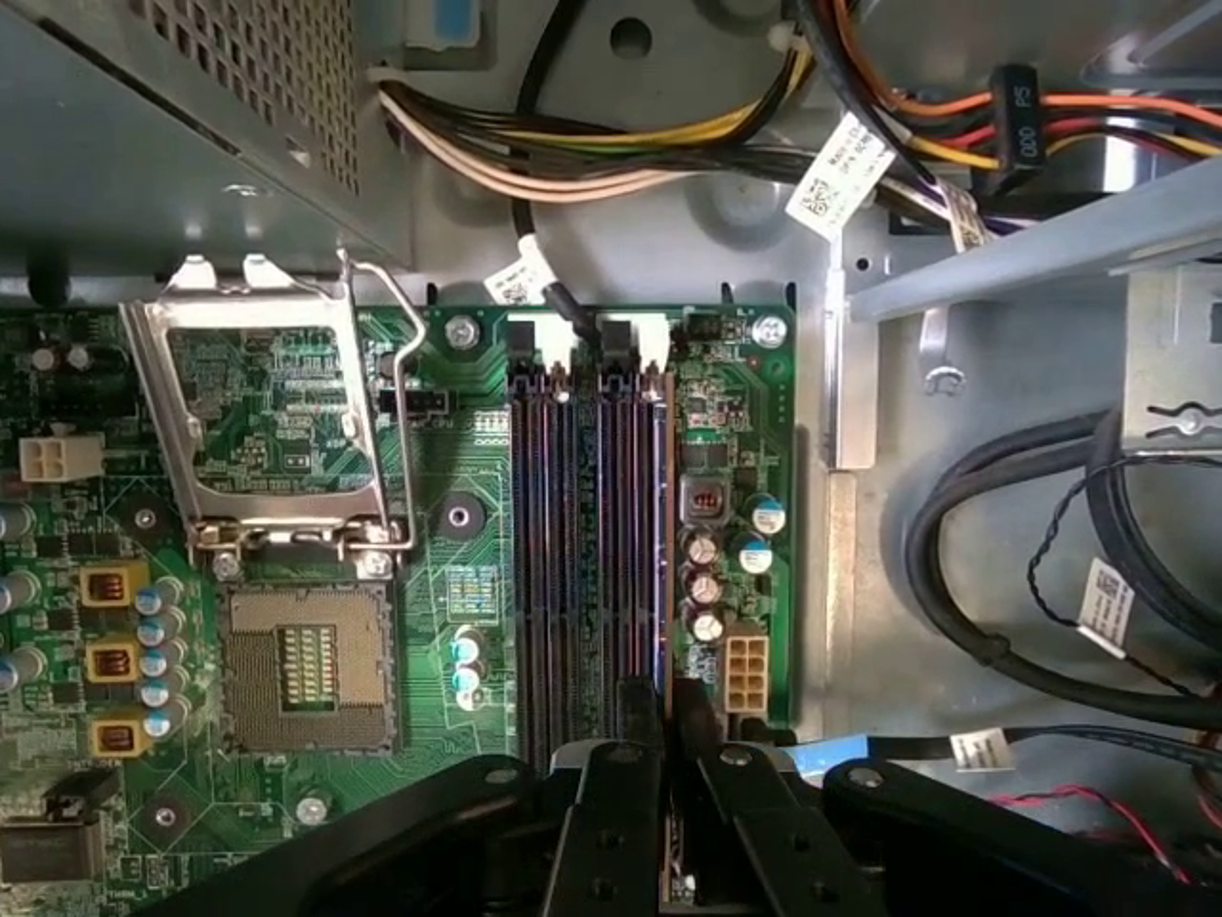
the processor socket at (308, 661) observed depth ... 0.182 m
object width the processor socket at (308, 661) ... 0.040 m
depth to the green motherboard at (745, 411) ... 0.180 m
